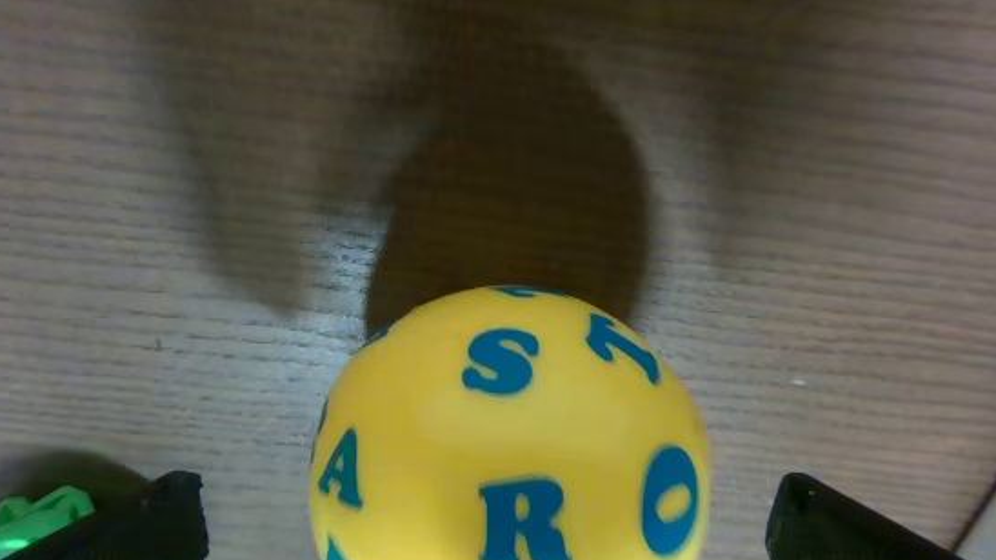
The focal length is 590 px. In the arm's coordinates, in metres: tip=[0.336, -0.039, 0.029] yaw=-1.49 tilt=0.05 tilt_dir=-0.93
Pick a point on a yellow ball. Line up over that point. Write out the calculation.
Yellow ball: pixel (507, 475)
Where the gripper would land: (466, 371)
Error right in the picture ~ 0.004 m
Error up in the picture ~ 0.021 m (measured parallel to the ground, though from here the point appears below the landing spot)
Picture right, in the arm's axes = (cos(yaw), sin(yaw)) = (cos(-1.49), sin(-1.49)) = (0.081, -0.997)
Picture up, in the arm's axes = (-sin(yaw), cos(yaw)) = (0.997, 0.081)
Move = error right * picture right + error up * picture up = 0.004 * (0.081, -0.997) + 0.021 * (0.997, 0.081) = (0.021, -0.002) m
Goal = tip + move = (0.336, -0.039) + (0.021, -0.002) = (0.357, -0.041) m
Length of the move = sqrt(0.021**2 + (-0.002)**2) = 0.021 m
Lined up already (within 0.02 m)? 0.021 >= 0.02, so no
